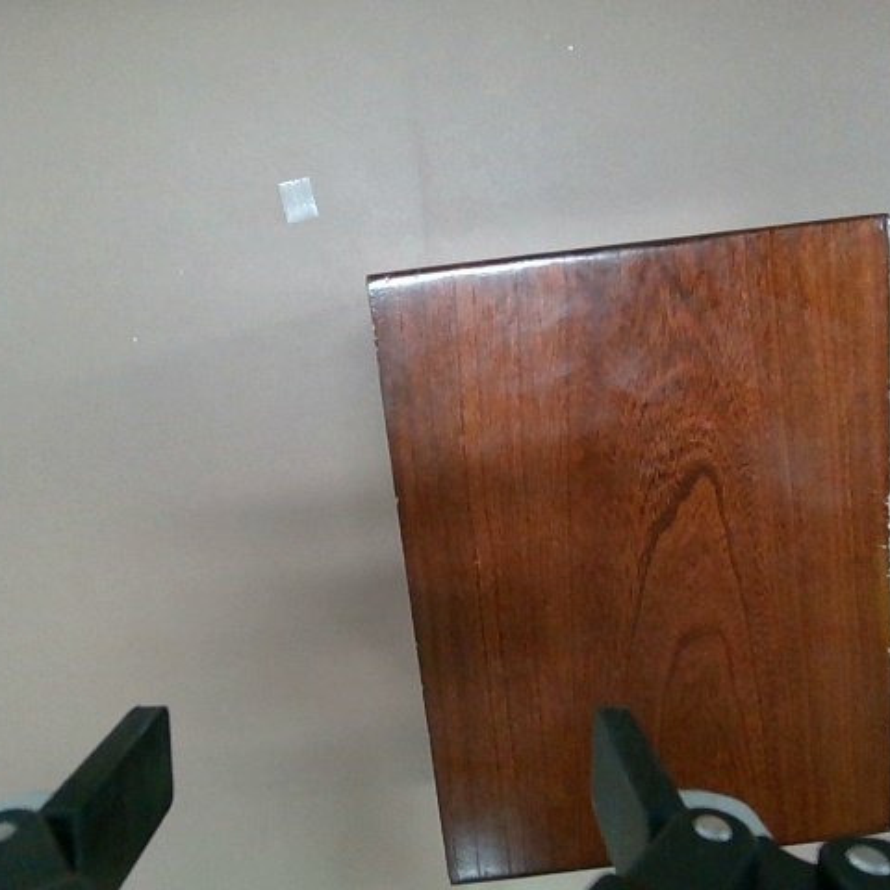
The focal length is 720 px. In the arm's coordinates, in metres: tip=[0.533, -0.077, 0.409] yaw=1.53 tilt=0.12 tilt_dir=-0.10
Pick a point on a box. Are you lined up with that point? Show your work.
Box: at (644, 538)
Spot straight below the gripper: (410, 492)
Gap right in the image: about 0.120 m
Gap up in the image: about -0.027 m
Image right, in the arm's axes = (cos(yaw), sin(yaw)) = (cos(1.53), sin(1.53)) = (0.041, 0.999)
Image up, in the arm's axes = (-sin(yaw), cos(yaw)) = (-0.999, 0.041)
Move = gap right * image right + gap up * image up = 0.120 * (0.041, 0.999) + (-0.027) * (-0.999, 0.041) = (0.032, 0.119) m
Target = tip + move = (0.533, -0.077) + (0.032, 0.119) = (0.565, 0.042) m
Distance to move = sqrt(0.032^2 + 0.119^2) = 0.123 m
Lined up (within 0.02 m)? 0.123 >= 0.02, so no
